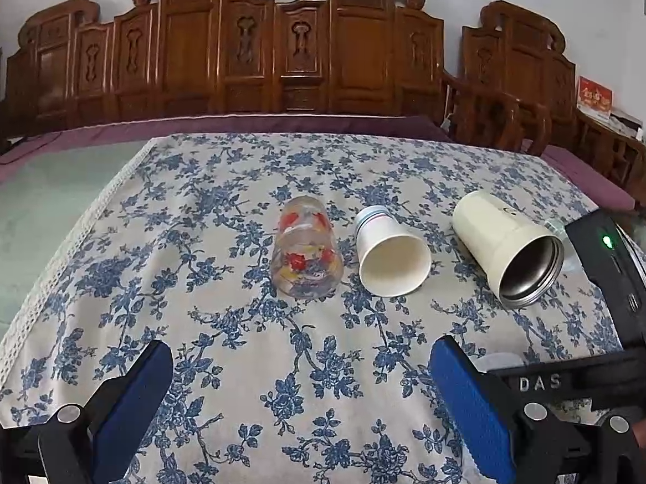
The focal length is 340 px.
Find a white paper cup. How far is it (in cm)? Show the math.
Position in the image: (391, 250)
Edge pixels: (356, 254), (428, 247)
Size in the image = √((428 - 356)² + (254 - 247)²) = 72 px
Actual size ≈ 6.9 cm
Depth = focal length × actual size / size in the image = 340 × 6.9 / 72 = 32.6 cm
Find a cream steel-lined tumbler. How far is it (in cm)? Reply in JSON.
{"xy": [508, 248], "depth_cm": 28.2}
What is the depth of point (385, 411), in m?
0.228
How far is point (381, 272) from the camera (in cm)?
31.6
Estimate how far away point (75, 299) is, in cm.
29.3
